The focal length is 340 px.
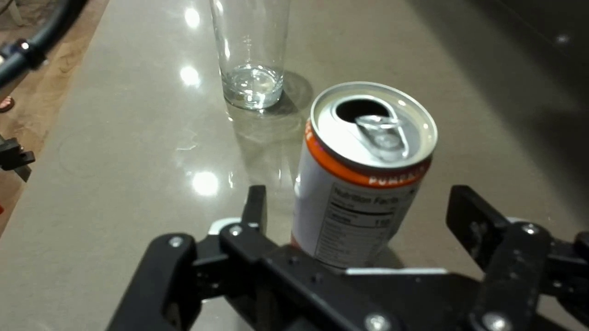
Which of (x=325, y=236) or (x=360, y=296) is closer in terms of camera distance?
(x=360, y=296)

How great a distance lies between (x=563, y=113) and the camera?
1.246 ft

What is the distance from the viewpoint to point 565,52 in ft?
1.545

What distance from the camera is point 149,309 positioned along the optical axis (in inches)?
3.08

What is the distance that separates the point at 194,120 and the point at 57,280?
0.560ft

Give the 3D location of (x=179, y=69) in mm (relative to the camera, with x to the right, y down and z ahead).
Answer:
(-131, -109, 379)

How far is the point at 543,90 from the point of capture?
0.406 m

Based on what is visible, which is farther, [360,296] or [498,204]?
[498,204]

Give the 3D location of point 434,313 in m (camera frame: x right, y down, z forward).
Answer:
(0.033, 0.035, 0.080)

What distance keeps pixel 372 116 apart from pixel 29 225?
25.1cm

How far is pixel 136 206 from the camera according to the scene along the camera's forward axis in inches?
10.21

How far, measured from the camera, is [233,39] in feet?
0.937

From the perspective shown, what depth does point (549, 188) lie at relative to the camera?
0.996 ft

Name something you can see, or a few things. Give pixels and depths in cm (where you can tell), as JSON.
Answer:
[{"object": "glass cup", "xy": [251, 55]}, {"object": "can", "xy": [361, 179], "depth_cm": 13.9}]

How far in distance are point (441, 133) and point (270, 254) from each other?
0.298 meters

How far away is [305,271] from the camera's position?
8.4cm

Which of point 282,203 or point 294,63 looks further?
point 294,63

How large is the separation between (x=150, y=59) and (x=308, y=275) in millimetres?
380
